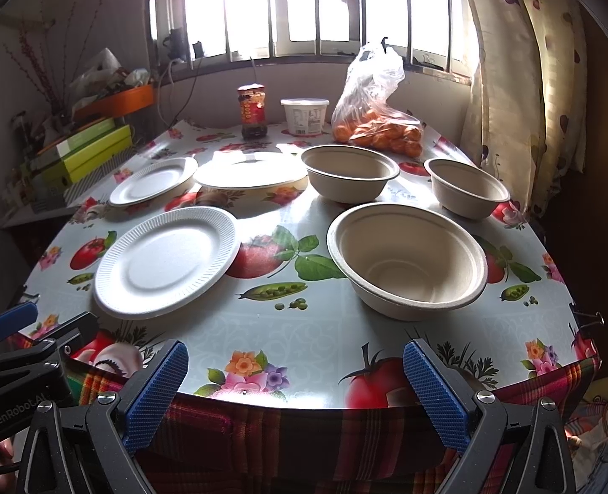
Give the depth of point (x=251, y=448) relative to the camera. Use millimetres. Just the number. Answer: 117
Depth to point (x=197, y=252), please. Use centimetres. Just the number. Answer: 25.5
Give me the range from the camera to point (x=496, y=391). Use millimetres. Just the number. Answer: 124
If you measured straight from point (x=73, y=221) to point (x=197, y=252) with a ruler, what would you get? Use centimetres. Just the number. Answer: 31.8
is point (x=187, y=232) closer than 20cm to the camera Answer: nope
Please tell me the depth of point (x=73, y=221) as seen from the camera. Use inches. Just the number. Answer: 12.9
